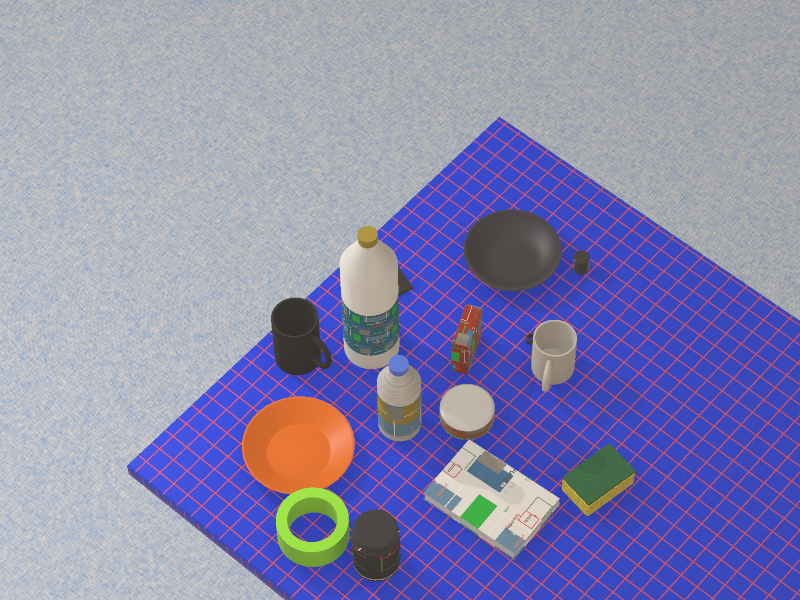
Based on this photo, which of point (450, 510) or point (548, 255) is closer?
point (450, 510)

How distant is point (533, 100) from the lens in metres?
5.18

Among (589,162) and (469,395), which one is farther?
(589,162)

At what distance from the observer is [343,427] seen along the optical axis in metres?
3.79

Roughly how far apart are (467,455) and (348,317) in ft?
0.92

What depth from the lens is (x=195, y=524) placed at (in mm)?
3742

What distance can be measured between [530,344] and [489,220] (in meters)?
0.23

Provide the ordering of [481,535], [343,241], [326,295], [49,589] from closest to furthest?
[481,535] < [326,295] < [49,589] < [343,241]

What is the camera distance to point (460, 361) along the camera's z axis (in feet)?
12.59

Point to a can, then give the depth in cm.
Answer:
(467,411), 378.7 cm

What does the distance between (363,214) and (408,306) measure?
1.11 metres

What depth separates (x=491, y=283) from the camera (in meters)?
3.94

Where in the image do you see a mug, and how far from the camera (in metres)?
(553, 352), 3.881 metres

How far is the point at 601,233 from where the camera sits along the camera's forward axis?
401.0cm

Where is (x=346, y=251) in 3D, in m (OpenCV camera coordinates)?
(-0.081, -0.073, 3.693)

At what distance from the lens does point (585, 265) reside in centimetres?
394.4

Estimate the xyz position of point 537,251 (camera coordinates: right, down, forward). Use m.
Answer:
(0.223, -0.079, 3.986)

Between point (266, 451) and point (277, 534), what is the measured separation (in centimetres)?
15.8

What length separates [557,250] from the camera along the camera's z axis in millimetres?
3958
